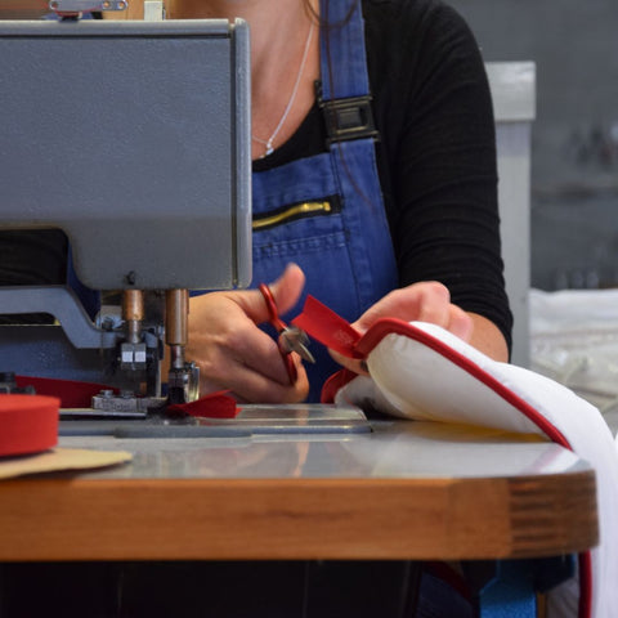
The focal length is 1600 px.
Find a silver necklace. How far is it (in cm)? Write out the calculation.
Position in the image: (290, 102)
Edges: (263, 157), (312, 22)
Size in pixels = √((312 - 263)² + (157 - 22)²) = 144 px
Real size ≈ 12.5 cm
Depth = focal length × real size / size in pixels = 1600 × 12.5 / 144 = 138.9 cm
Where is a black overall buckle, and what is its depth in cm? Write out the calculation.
Position in the image: (348, 119)
Edges: (323, 115), (375, 125)
Size in pixels = √((375 - 323)² + (125 - 115)²) = 53 px
Real size ≈ 4.5 cm
Depth = focal length × real size / size in pixels = 1600 × 4.5 / 53 = 135.8 cm
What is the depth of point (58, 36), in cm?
91.9
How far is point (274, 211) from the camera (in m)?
1.36
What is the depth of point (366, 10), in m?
1.45
